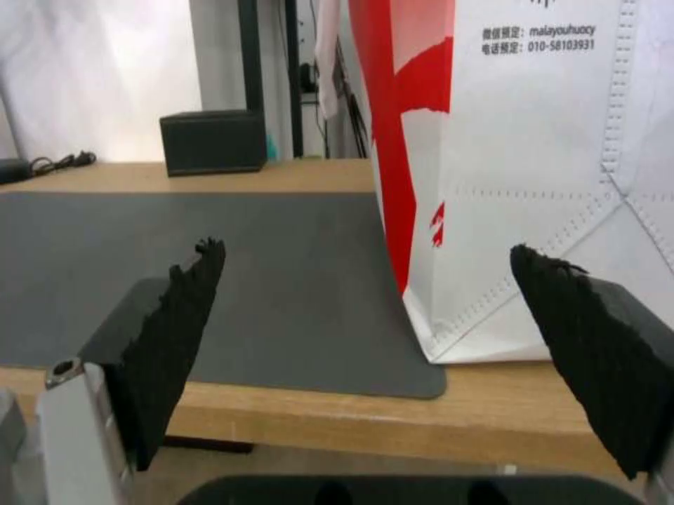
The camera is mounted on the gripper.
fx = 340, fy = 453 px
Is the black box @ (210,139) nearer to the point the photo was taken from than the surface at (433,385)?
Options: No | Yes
No
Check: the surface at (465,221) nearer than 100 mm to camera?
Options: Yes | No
No
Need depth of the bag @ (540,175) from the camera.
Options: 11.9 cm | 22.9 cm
22.9 cm
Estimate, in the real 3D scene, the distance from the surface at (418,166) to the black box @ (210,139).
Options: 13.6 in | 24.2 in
24.2 in
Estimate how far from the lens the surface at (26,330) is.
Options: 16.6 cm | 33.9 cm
33.9 cm
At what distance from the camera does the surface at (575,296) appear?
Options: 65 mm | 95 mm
95 mm
